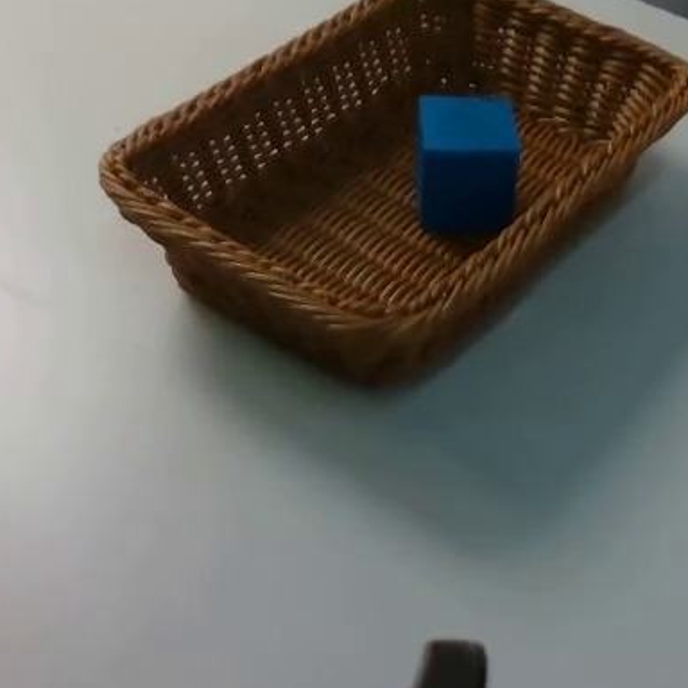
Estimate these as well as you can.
**Question:** To put the blue cube at pixel 466,135 dead centre, is aiming the camera a bit more to the left the correct fix?
**Answer:** no

**Question:** Pushed sideways the long way to the frame's border, which border does the blue cube at pixel 466,135 hit, left or right?
**Answer:** left

